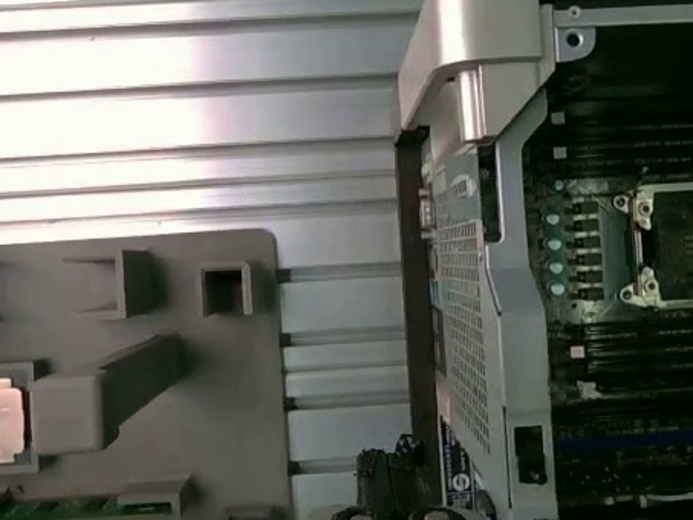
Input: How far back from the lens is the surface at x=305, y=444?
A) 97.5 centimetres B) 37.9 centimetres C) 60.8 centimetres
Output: B
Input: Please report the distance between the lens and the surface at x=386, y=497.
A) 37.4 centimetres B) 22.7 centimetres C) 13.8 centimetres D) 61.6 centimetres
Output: C
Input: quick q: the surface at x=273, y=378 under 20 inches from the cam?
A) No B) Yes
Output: B
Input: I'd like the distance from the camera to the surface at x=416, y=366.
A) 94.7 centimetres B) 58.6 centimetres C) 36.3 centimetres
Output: C
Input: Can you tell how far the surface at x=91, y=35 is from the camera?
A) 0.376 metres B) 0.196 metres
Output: A
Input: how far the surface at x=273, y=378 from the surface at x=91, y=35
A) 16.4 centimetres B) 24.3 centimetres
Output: B
